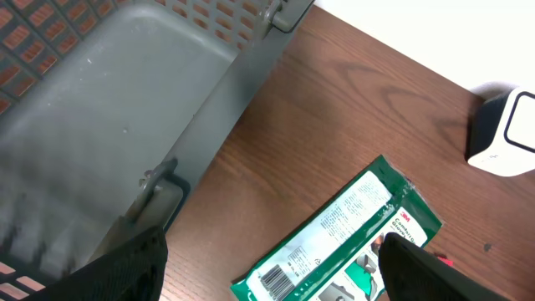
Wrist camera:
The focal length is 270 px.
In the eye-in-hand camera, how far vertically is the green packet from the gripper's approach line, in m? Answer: 0.223 down
